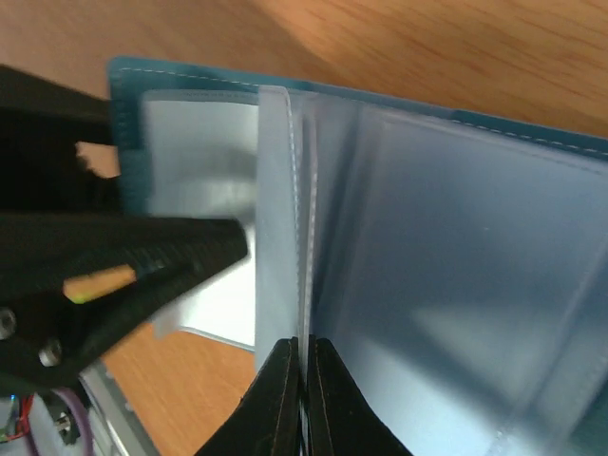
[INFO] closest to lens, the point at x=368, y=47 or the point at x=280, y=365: the point at x=280, y=365
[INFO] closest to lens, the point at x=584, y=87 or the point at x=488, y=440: the point at x=584, y=87
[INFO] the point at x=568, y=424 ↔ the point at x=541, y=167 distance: 0.061 metres
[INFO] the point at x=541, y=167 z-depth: 0.082 metres
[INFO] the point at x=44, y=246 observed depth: 0.082 metres
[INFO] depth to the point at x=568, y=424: 0.088 metres
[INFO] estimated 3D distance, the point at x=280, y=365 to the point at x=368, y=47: 0.085 metres
